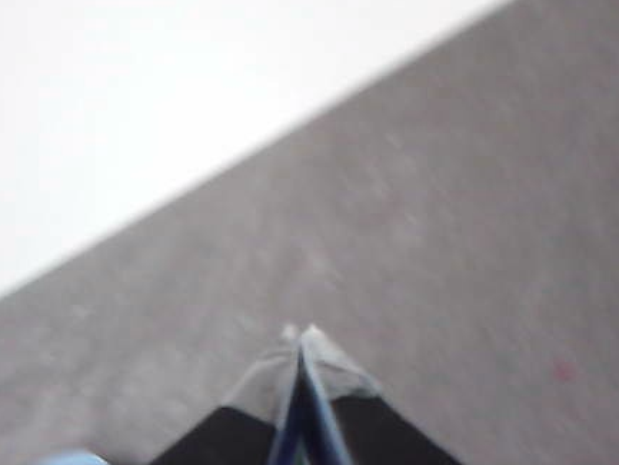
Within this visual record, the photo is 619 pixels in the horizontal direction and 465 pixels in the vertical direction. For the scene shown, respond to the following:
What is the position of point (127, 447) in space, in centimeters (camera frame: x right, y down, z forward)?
(-13.6, 16.1, 48.6)

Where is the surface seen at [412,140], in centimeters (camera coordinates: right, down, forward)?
(9.7, -8.6, 60.7)

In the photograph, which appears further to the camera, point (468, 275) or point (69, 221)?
point (69, 221)

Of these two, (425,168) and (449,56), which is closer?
(425,168)

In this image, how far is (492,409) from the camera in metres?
0.324

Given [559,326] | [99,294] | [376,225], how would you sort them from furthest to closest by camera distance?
[99,294]
[376,225]
[559,326]

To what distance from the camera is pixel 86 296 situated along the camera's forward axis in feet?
2.597

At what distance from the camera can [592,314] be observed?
33.3 cm

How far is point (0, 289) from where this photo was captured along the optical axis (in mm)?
1006

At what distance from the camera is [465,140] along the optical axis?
548mm

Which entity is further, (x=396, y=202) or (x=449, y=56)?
(x=449, y=56)

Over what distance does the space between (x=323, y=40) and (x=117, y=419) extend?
1.556 ft

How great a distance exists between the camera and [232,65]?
2.560 ft

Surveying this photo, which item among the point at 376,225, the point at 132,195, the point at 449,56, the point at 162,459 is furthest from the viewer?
the point at 132,195

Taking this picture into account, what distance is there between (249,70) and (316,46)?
8.8cm

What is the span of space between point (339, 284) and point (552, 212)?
0.162m

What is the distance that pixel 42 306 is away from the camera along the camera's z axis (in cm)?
86.2

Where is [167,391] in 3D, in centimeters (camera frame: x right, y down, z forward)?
(-11.2, 12.6, 51.3)

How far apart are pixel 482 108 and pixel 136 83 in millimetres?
442

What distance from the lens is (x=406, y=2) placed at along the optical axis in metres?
0.723

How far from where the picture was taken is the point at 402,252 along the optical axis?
0.475 metres

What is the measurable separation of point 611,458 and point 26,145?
0.808m

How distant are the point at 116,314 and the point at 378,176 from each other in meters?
0.322
